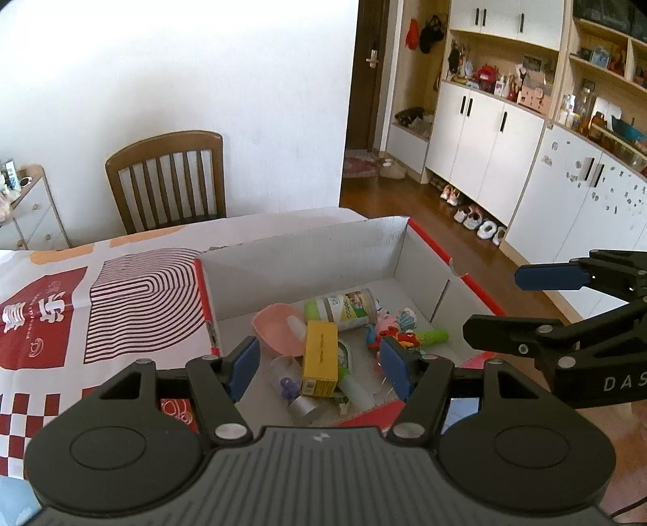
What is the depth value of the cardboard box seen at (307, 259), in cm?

Roughly 37.0 cm from the viewpoint.

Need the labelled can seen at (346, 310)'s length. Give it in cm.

Roughly 8.3 cm at its longest.

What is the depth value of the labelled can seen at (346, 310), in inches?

About 13.4 in.

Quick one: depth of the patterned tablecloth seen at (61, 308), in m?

Close to 0.339 m.

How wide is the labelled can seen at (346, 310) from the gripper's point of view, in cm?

Just about 4.5 cm.

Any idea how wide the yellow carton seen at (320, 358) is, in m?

The yellow carton seen at (320, 358): about 0.031 m.

